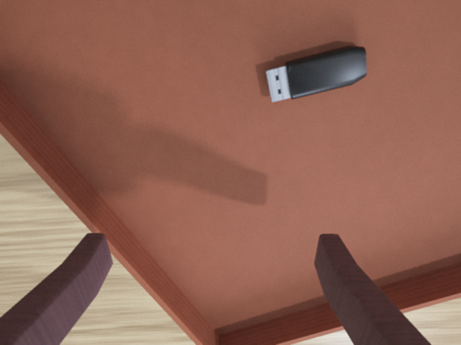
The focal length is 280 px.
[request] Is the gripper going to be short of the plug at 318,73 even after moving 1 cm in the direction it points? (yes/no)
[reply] yes
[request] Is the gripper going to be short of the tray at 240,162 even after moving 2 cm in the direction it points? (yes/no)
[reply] yes
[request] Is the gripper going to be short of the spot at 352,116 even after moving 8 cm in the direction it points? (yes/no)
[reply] no
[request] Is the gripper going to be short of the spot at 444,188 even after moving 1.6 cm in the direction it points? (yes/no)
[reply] yes
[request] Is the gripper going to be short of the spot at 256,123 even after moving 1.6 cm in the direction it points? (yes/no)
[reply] yes
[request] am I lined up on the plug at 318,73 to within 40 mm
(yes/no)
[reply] no
